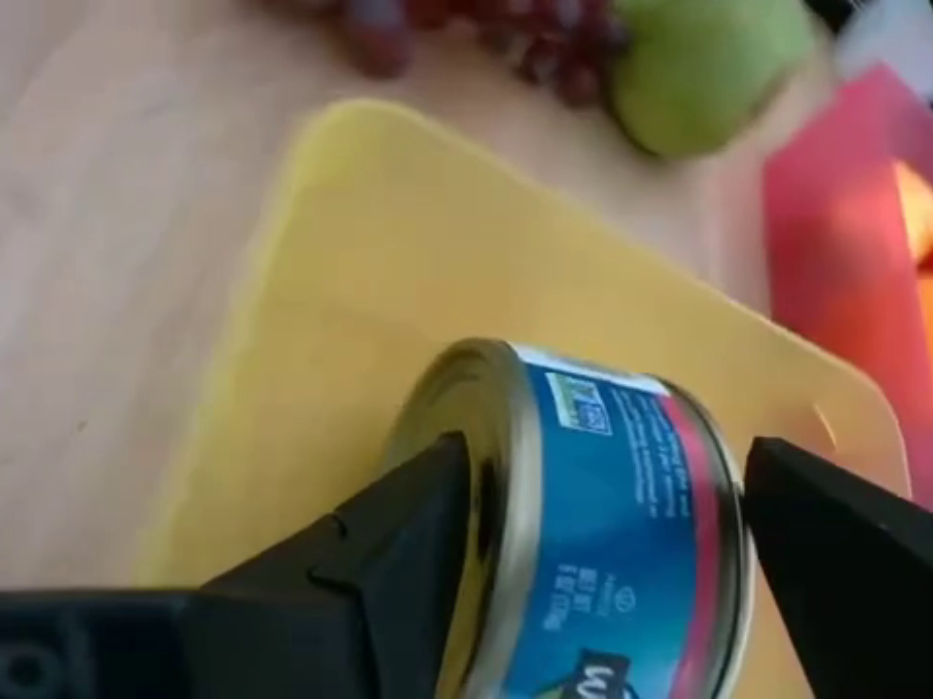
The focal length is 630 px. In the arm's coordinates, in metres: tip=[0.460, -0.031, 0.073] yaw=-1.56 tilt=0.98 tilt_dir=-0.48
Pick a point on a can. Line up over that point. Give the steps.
Can: at (603, 610)
Spot straight below the gripper: (605, 457)
Gap right in the picture ~ -0.008 m
Gap up in the picture ~ -0.025 m
Picture right, in the arm's axes = (cos(yaw), sin(yaw)) = (cos(-1.56), sin(-1.56)) = (0.011, -1.000)
Picture up, in the arm's axes = (-sin(yaw), cos(yaw)) = (1.000, 0.011)
Move = gap right * picture right + gap up * picture up = -0.008 * (0.011, -1.000) + (-0.025) * (1.000, 0.011) = (-0.025, 0.008) m
New position = tip + move = (0.460, -0.031) + (-0.025, 0.008) = (0.435, -0.023) m
Length of the move = sqrt((-0.025)**2 + 0.008**2) = 0.026 m
Lined up already (within 0.02 m)? 0.026 >= 0.02, so no
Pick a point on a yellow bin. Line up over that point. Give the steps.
Yellow bin: at (420, 253)
Spot straight below the gripper: (605, 457)
Gap right in the picture ~ -0.013 m
Gap up in the picture ~ 0.073 m
Picture right, in the arm's axes = (cos(yaw), sin(yaw)) = (cos(-1.56), sin(-1.56)) = (0.011, -1.000)
Picture up, in the arm's axes = (-sin(yaw), cos(yaw)) = (1.000, 0.011)
Move = gap right * picture right + gap up * picture up = -0.013 * (0.011, -1.000) + 0.073 * (1.000, 0.011) = (0.073, 0.014) m
New position = tip + move = (0.460, -0.031) + (0.073, 0.014) = (0.533, -0.017) m
Length of the move = sqrt(0.073**2 + 0.014**2) = 0.074 m
Lined up already (within 0.02 m)? 0.074 >= 0.02, so no
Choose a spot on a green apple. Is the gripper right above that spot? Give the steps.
Green apple: at (716, 51)
Spot straight below the gripper: (605, 457)
Gap right in the picture ~ 0.070 m
Gap up in the picture ~ 0.167 m
Picture right, in the arm's axes = (cos(yaw), sin(yaw)) = (cos(-1.56), sin(-1.56)) = (0.011, -1.000)
Picture up, in the arm's axes = (-sin(yaw), cos(yaw)) = (1.000, 0.011)
Move = gap right * picture right + gap up * picture up = 0.070 * (0.011, -1.000) + 0.167 * (1.000, 0.011) = (0.168, -0.068) m
New position = tip + move = (0.460, -0.031) + (0.168, -0.068) = (0.628, -0.099) m
Length of the move = sqrt(0.168**2 + (-0.068)**2) = 0.181 m
Lined up (within 0.02 m)? 0.181 >= 0.02, so no
